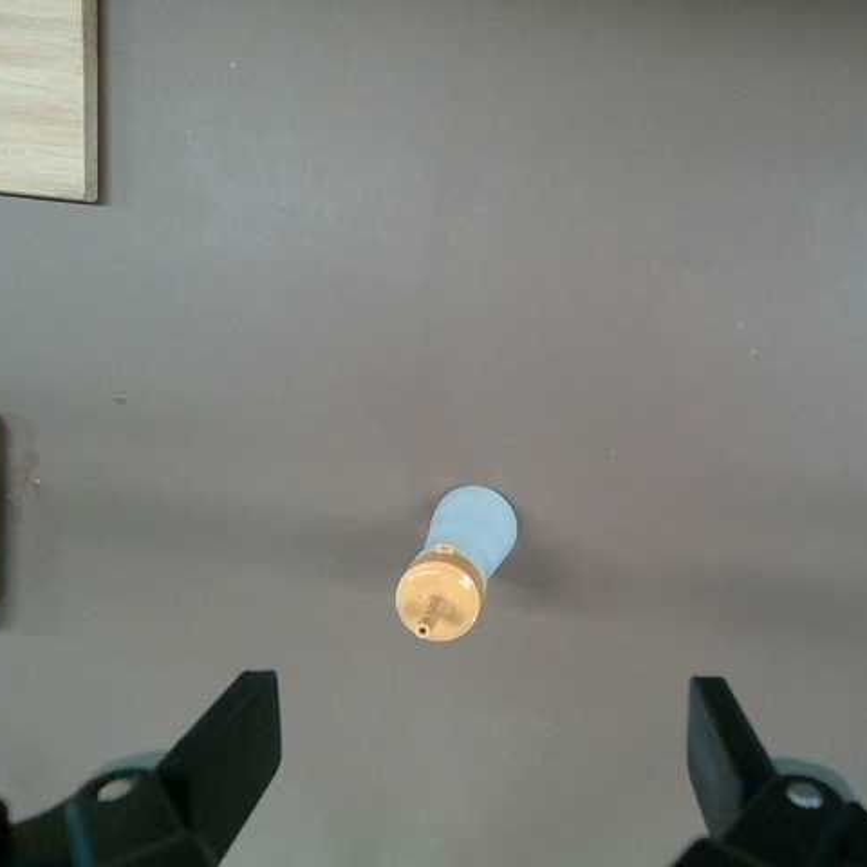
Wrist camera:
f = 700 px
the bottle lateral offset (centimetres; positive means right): -3.0
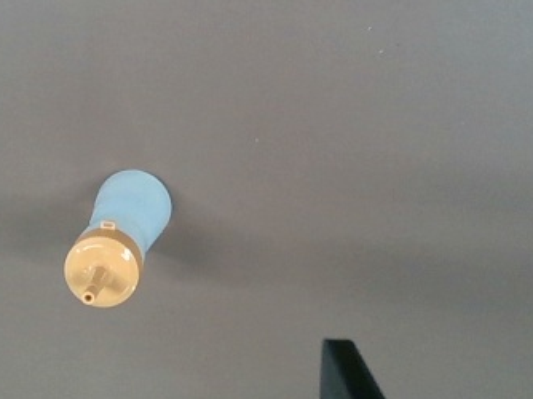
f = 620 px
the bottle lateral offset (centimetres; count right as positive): -2.9
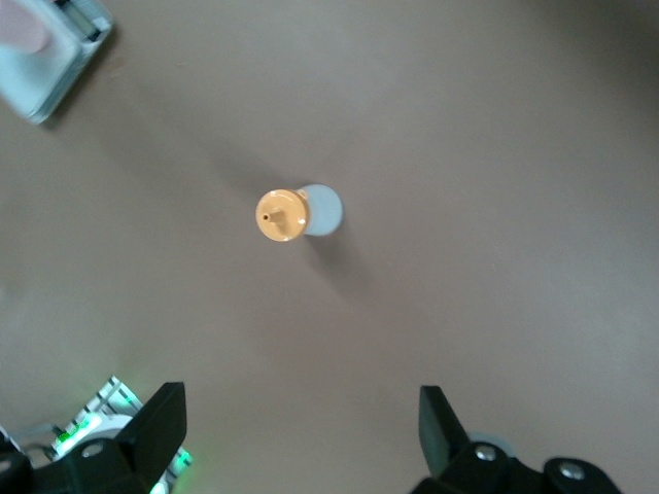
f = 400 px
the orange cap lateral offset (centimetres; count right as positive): -3.6
